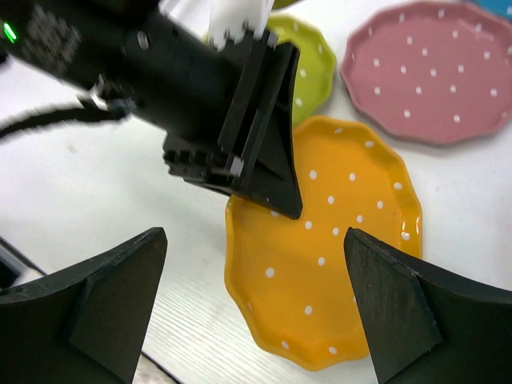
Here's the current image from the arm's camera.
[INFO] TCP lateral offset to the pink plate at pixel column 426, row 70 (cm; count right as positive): 19.5
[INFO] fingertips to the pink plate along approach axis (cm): 25.7
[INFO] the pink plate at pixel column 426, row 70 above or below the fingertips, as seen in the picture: above
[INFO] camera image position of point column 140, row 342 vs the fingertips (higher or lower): lower
